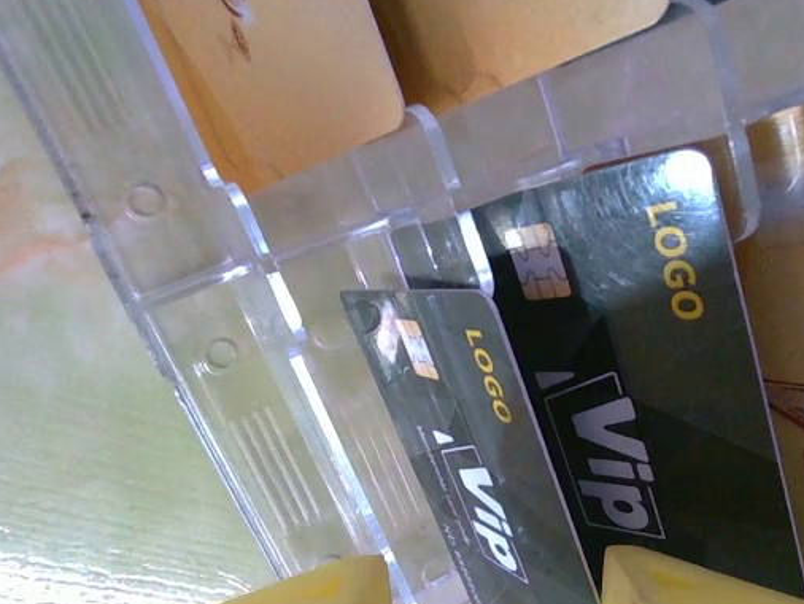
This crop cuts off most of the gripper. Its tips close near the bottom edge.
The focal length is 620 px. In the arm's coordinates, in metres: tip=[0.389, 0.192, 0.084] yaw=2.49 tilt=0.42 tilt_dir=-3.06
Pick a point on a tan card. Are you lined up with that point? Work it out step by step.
Tan card: pixel (274, 48)
Spot straight below the gripper: (446, 502)
Gap right in the image ≈ -0.026 m
Gap up in the image ≈ 0.077 m
Image right, in the arm's axes = (cos(yaw), sin(yaw)) = (cos(2.49), sin(2.49)) = (-0.795, 0.606)
Image up, in the arm's axes = (-sin(yaw), cos(yaw)) = (-0.606, -0.795)
Move = gap right × image right + gap up × image up = -0.026 × (-0.795, 0.606) + 0.077 × (-0.606, -0.795) = (-0.026, -0.077) m
Goal = tip + move = (0.389, 0.192) + (-0.026, -0.077) = (0.363, 0.115) m
Length of the move = √((-0.026)² + (-0.077)²) = 0.081 m
Lined up (within 0.02 m)? 0.081 ≥ 0.02, so no
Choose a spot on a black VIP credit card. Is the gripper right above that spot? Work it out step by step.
Black VIP credit card: pixel (436, 347)
Spot straight below the gripper: (446, 502)
Gap right in the image ≈ -0.005 m
Gap up in the image ≈ 0.033 m
Image right, in the arm's axes = (cos(yaw), sin(yaw)) = (cos(2.49), sin(2.49)) = (-0.795, 0.606)
Image up, in the arm's axes = (-sin(yaw), cos(yaw)) = (-0.606, -0.795)
Move = gap right × image right + gap up × image up = -0.005 × (-0.795, 0.606) + 0.033 × (-0.606, -0.795) = (-0.016, -0.029) m
Goal = tip + move = (0.389, 0.192) + (-0.016, -0.029) = (0.373, 0.163) m
Length of the move = √((-0.016)² + (-0.029)²) = 0.033 m
Lined up (within 0.02 m)? 0.033 ≥ 0.02, so no
